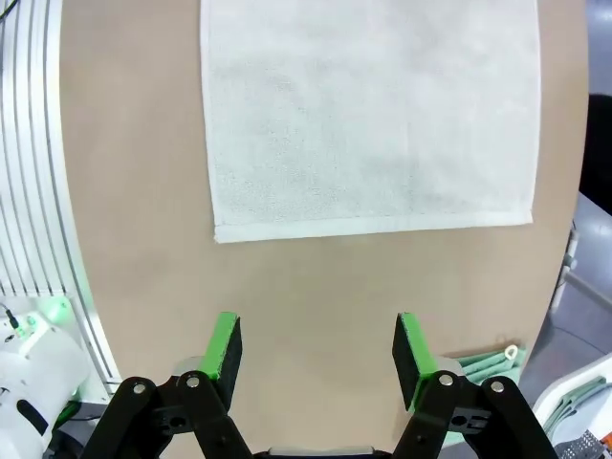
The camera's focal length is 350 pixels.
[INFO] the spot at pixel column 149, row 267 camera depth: 31.5 cm.
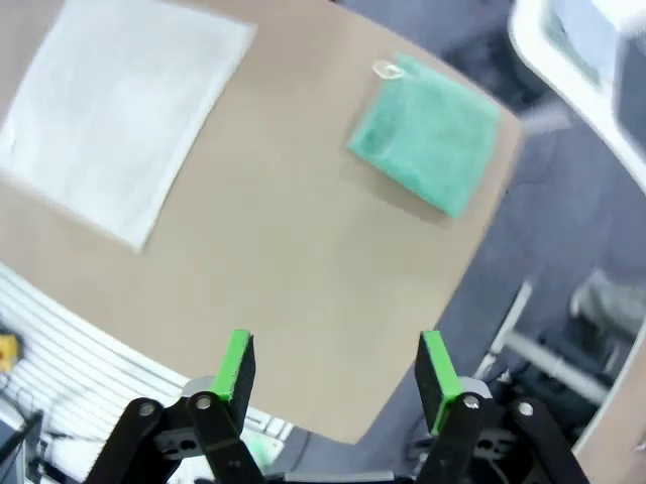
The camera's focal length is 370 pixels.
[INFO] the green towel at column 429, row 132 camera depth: 47.2 cm.
